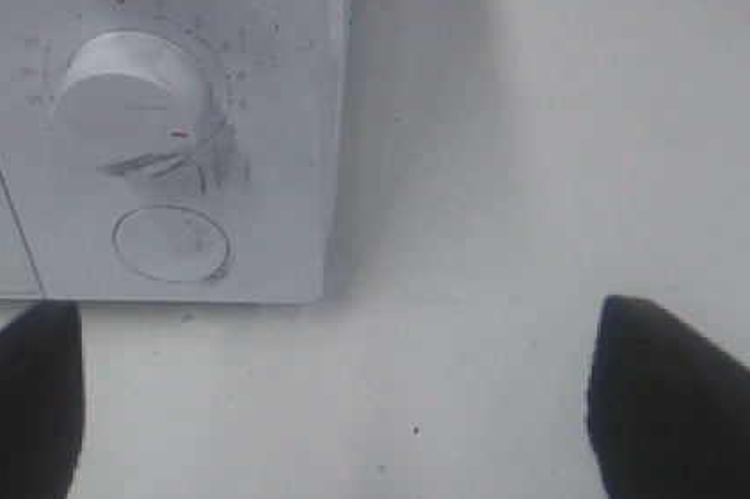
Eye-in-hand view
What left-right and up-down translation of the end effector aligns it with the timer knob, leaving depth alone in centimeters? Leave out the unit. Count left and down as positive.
[4.8, -0.3]
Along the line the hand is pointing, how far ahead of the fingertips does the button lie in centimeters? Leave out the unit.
14.6
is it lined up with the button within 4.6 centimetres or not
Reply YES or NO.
NO
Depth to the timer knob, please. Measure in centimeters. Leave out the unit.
21.8
